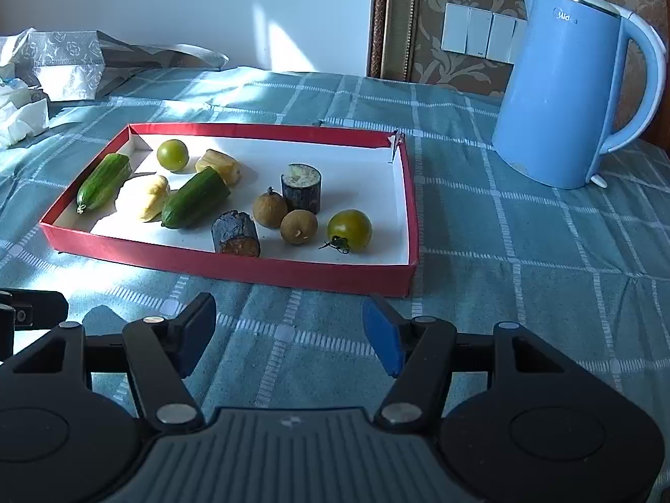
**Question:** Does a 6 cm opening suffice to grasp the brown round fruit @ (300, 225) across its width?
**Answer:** Yes.

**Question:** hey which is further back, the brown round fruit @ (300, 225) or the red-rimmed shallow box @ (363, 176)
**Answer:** red-rimmed shallow box

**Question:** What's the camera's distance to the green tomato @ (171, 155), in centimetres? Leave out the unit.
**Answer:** 38.3

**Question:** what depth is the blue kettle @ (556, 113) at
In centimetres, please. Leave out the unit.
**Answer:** 35.2

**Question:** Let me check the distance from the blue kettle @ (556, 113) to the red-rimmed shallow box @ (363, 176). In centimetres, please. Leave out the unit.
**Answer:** 24.4

